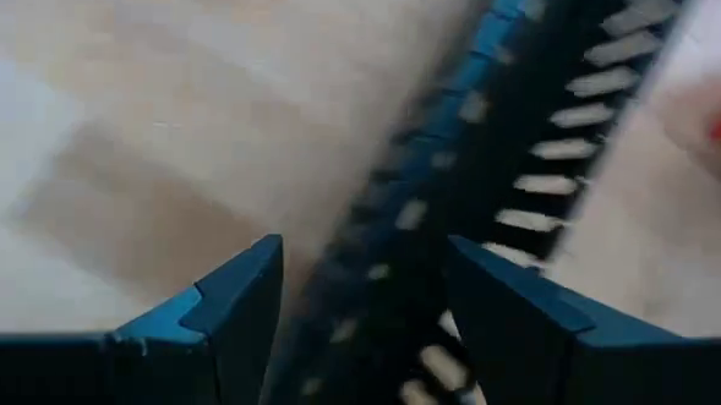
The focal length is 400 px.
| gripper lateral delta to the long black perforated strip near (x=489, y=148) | 4.6cm to the right |
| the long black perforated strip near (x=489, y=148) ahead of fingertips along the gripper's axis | 4.2cm |
